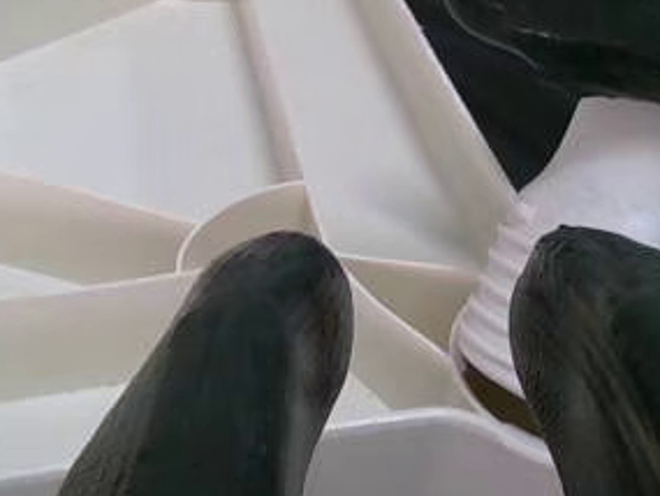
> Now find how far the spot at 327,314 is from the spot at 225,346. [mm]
Just about 18 mm.
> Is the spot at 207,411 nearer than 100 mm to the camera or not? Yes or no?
Yes.
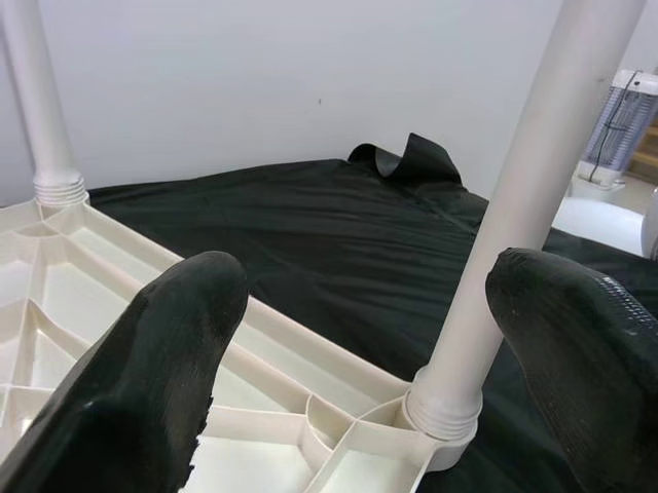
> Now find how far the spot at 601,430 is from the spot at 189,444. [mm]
Just about 67 mm.
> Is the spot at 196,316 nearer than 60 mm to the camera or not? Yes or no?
No.
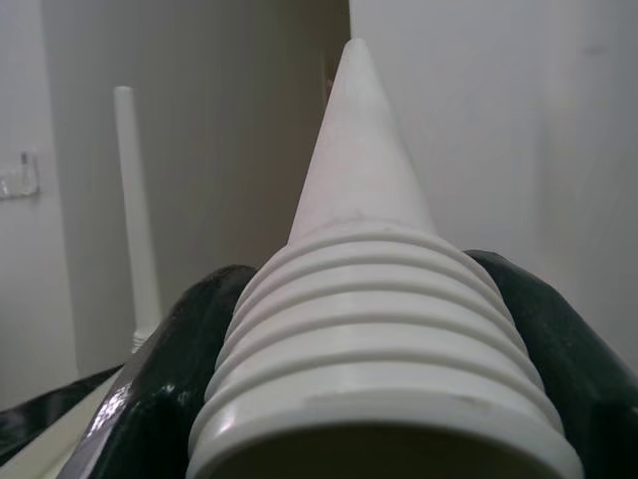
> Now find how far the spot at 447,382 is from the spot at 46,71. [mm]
Just about 1047 mm.
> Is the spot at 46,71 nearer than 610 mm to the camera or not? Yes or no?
No.
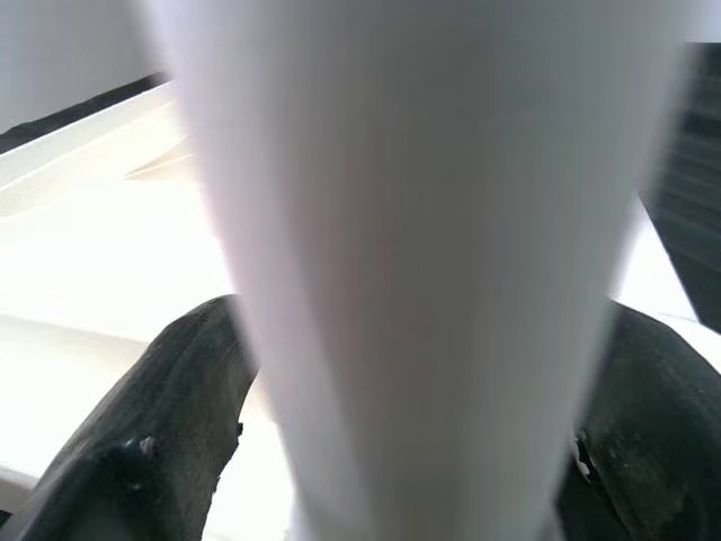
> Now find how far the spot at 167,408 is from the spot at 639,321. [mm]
Just about 73 mm.
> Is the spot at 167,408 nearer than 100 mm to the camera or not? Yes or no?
Yes.
